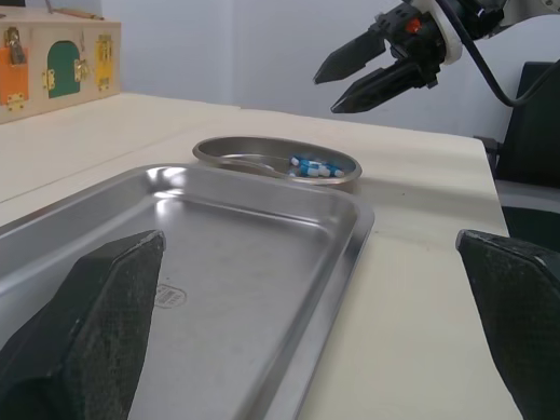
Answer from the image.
From the camera, how far is the surface at 445,195? -> 0.415 metres
The surface at 265,216 — depth? -> 0.349 metres
What's the length of the vector from the surface at 347,396 to the surface at 385,227? -> 0.180 metres
Is the surface at 385,227 farther from the camera than the surface at 347,396, or is it the other way around? -> The surface at 385,227
How far off is the surface at 60,328 from whoever took this picture? -> 0.061 metres
